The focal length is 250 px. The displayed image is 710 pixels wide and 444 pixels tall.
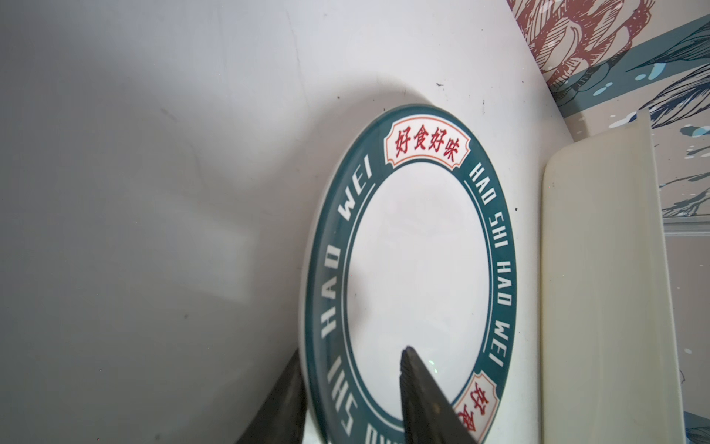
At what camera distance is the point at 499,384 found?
0.16 meters

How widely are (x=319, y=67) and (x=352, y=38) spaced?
30mm

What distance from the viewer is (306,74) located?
0.10 metres

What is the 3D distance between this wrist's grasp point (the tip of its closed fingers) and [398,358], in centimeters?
3.7

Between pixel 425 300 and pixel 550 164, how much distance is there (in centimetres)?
27.5

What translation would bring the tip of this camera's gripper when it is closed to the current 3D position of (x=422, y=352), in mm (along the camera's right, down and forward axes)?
(37, 16, 37)

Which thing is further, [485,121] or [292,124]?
[485,121]

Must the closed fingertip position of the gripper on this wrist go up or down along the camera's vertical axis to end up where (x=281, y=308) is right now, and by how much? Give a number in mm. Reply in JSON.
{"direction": "up", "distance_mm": 19}

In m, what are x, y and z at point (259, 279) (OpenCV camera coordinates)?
(-0.033, 0.021, 0.087)

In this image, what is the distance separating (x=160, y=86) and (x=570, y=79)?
0.51 meters

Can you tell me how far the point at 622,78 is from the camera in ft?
1.17

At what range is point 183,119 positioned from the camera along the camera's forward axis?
7.4 centimetres

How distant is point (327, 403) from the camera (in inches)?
3.02

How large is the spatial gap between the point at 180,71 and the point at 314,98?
47mm

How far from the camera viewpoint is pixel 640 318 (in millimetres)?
202

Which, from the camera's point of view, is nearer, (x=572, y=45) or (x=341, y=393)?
(x=341, y=393)

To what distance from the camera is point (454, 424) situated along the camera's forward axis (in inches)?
2.41

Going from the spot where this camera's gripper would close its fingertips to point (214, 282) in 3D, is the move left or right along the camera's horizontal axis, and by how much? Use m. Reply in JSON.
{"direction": "left", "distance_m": 0.043}

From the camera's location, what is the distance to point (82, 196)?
2.38 inches

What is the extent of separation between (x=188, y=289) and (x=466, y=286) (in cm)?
15.4

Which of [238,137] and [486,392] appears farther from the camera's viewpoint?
[486,392]

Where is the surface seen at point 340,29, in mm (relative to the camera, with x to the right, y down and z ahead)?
(-6, -82, 117)

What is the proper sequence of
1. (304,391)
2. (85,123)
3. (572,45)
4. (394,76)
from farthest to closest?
(572,45)
(394,76)
(304,391)
(85,123)

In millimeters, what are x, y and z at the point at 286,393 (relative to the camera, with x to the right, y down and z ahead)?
(-19, 46, 70)

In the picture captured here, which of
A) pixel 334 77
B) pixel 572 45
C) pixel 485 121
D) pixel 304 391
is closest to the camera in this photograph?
pixel 304 391

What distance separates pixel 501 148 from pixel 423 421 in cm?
23.7

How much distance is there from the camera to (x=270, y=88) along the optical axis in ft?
0.30
